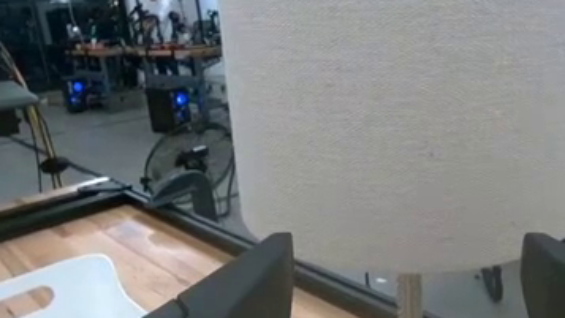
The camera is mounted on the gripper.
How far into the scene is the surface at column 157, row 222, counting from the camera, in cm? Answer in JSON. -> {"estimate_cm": 69.9}
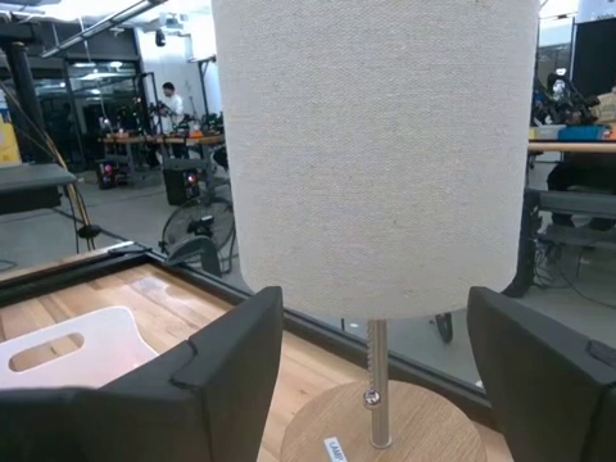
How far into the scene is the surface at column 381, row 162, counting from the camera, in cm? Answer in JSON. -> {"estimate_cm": 17.7}
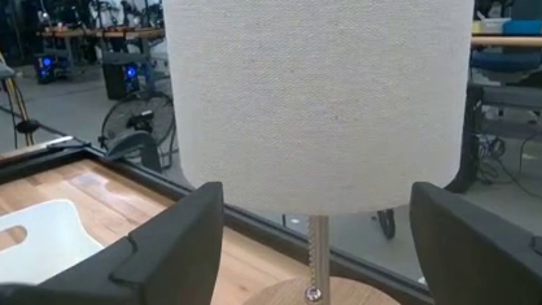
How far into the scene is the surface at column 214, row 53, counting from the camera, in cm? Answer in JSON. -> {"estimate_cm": 18.6}
